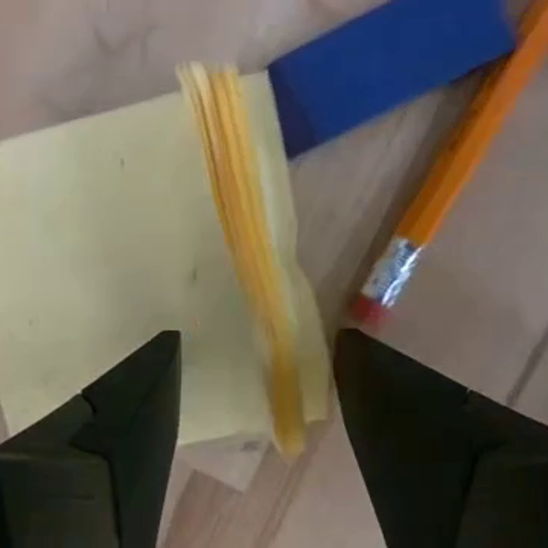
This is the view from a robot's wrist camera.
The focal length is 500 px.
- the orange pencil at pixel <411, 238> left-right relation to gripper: right
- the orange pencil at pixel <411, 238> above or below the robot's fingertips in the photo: above
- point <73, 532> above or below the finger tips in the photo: below
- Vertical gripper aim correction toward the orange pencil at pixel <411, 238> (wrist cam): up
